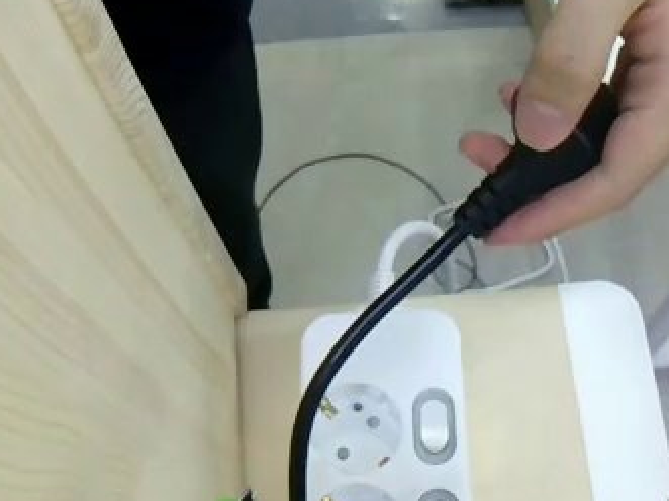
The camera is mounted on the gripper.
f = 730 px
the point at (81, 241) ↔ the point at (225, 360) distance (cm): 16.1
the point at (81, 241) depth from viewpoint (cm): 21.5
sensor-to-point at (59, 235) distance (cm): 20.1
farther from lens, the point at (114, 180) or the point at (548, 67): point at (114, 180)
far object the point at (465, 47) vs the point at (225, 360): point at (465, 47)
distance from camera to the point at (350, 415) (cm): 29.1
